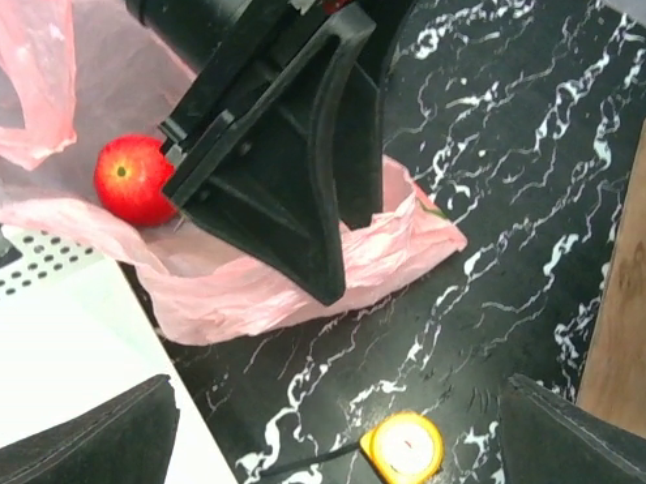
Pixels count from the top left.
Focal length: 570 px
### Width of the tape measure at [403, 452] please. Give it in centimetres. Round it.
6

